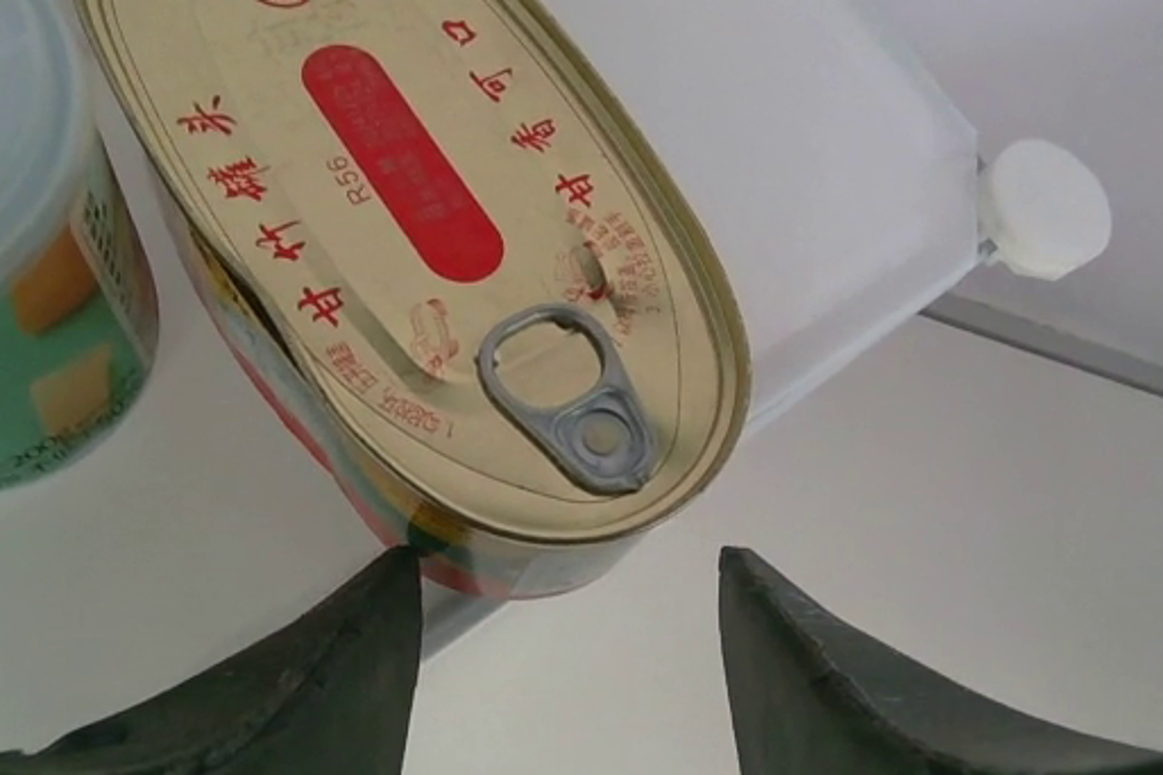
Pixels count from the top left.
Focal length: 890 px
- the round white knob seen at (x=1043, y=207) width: 3.5cm.
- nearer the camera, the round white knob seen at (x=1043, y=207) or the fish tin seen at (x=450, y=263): The fish tin.
